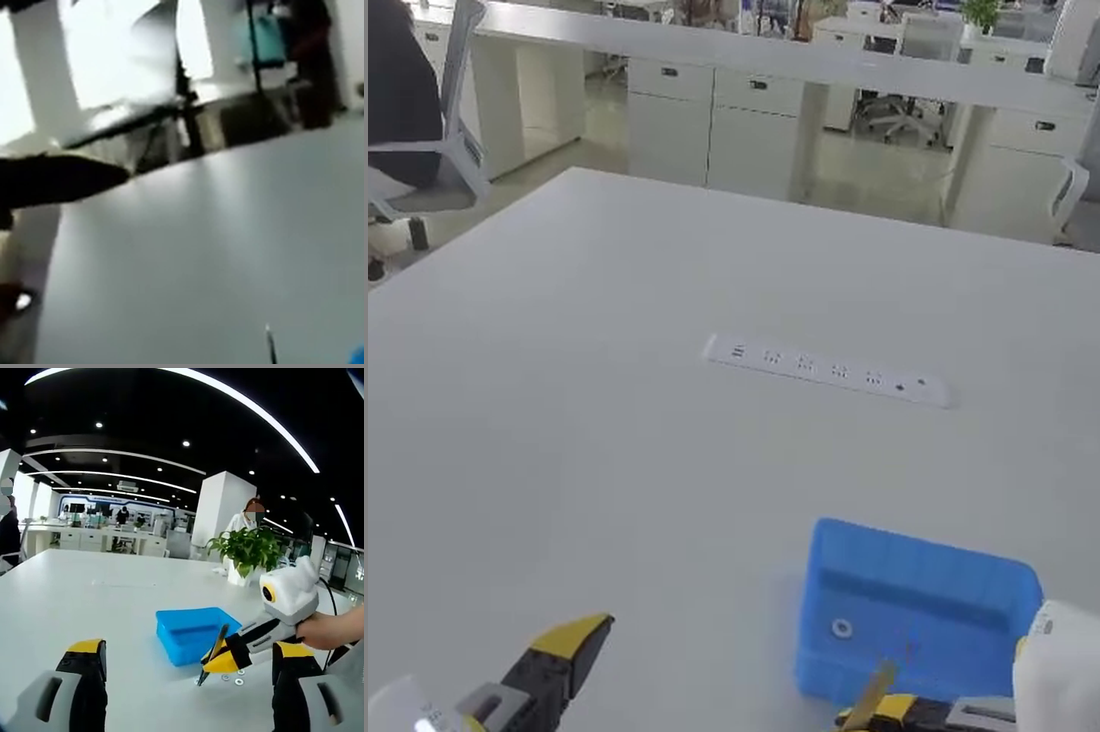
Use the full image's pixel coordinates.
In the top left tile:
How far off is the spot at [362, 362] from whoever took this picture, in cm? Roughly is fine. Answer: 12cm.
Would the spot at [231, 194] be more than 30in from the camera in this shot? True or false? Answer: False.
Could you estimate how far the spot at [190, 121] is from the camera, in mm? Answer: 914mm.
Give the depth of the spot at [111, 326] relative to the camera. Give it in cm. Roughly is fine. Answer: 28cm.
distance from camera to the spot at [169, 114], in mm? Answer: 744mm.
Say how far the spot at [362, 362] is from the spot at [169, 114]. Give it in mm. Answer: 667mm.
